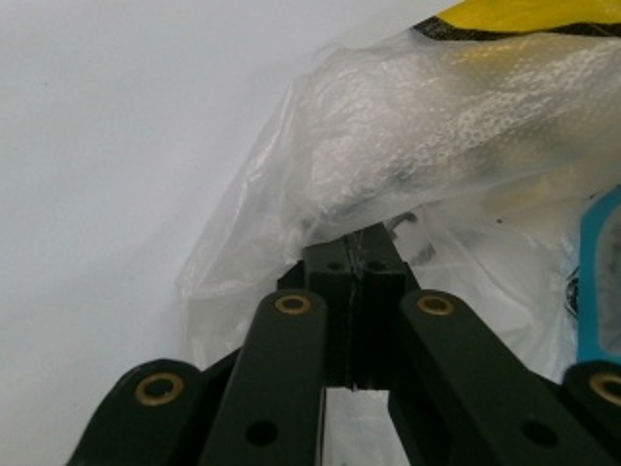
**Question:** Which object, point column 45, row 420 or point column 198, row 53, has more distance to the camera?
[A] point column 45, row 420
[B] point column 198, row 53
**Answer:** B

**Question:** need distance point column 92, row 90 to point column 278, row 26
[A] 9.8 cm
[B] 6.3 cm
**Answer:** B

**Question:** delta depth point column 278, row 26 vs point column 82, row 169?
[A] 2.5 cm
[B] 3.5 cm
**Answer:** B

